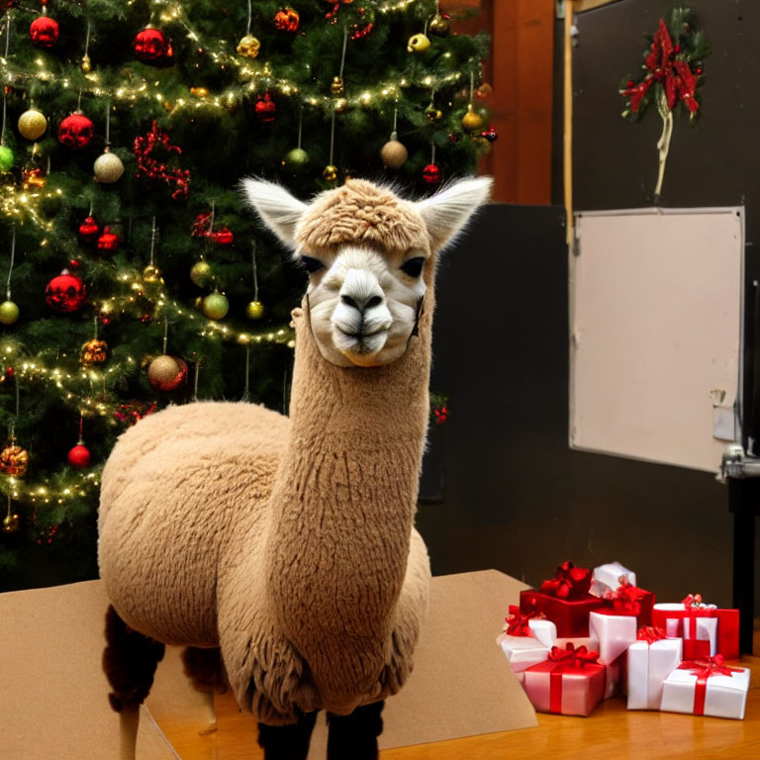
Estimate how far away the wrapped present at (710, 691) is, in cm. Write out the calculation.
Endpoints: (662, 687), (749, 687)
Real size ≈ 23.6 cm
Size in pixels = 749 - 662 = 87 px
Focal length ≈ 1020 px
Distance from the camera = focal length * real size / size in pixels = 1020 * 23.6 / 87 = 276.7 cm
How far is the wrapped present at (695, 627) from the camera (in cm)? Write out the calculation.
Endpoints: (652, 617), (739, 631)
Real size ≈ 26.9 cm
Size in pixels = sqrt((739 - 652)^2 + (631 - 617)^2) = 88 px
Distance from the camera = focal length * real size / size in pixels = 1020 * 26.9 / 88 = 311.8 cm
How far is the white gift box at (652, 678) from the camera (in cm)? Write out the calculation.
Endpoints: (658, 639), (658, 710)
Real size ≈ 19.7 cm
Size in pixels = 710 - 639 = 71 px
Distance from the camera = focal length * real size / size in pixels = 1020 * 19.7 / 71 = 283.0 cm
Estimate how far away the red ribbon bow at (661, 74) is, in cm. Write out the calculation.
Endpoints: (668, 25), (668, 110)
Real size ≈ 29.1 cm
Size in pixels = 110 - 25 = 85 px
Distance from the camera = focal length * real size / size in pixels = 1020 * 29.1 / 85 = 349.2 cm
